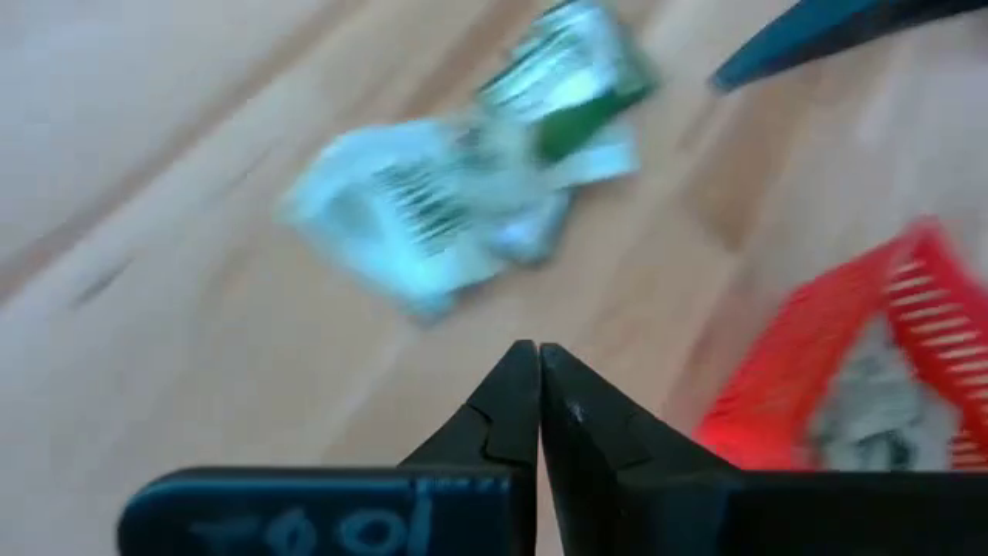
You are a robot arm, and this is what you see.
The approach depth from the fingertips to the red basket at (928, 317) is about 0.082 m.
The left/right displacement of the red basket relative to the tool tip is 0.159 m right.
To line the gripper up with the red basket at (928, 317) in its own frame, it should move 0.159 m right and 0.024 m down.
